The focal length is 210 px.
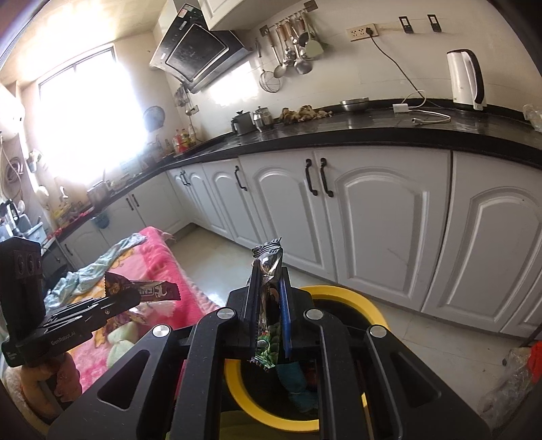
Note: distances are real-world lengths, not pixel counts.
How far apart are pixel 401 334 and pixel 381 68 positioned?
1148 mm

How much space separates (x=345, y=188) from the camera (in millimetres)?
579

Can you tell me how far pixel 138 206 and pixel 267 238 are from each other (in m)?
1.323

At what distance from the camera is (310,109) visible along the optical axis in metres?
0.949

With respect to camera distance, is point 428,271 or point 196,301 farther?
point 428,271

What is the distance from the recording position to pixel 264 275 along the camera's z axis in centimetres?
11.5

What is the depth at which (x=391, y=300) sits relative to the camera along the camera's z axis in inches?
26.30

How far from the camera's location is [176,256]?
1.720m

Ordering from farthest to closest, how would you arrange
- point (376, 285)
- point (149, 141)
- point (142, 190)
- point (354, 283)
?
point (149, 141) → point (142, 190) → point (354, 283) → point (376, 285)

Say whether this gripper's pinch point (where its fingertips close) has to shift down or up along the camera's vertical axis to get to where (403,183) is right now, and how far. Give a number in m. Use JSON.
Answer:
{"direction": "up", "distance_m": 0.133}

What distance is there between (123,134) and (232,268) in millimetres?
1965

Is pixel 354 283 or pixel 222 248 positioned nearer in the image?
pixel 354 283

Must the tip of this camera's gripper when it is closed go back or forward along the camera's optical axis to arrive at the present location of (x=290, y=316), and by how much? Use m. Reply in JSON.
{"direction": "back", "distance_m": 0.050}

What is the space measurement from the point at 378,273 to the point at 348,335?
0.703 metres

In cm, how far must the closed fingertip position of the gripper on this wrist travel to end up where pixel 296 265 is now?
93.3

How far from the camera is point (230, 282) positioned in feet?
4.099

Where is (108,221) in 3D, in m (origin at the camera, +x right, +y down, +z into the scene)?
(-1.406, -0.008, 1.414)

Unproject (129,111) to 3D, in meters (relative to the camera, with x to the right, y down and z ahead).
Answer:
(-1.620, -1.294, 1.750)

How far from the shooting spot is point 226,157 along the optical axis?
0.912m

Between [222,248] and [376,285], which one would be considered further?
[222,248]

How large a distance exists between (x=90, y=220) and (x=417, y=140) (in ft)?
6.956

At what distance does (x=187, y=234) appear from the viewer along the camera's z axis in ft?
6.630

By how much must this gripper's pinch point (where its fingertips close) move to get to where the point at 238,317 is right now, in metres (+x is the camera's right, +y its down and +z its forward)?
(-0.014, 0.004, -0.048)

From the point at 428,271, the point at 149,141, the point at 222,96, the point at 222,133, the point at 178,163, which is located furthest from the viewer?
the point at 149,141

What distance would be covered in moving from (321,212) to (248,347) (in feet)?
2.193

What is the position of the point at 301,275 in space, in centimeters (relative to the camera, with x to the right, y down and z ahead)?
(17.7, 29.0, 109.8)

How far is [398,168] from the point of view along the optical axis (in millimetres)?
423
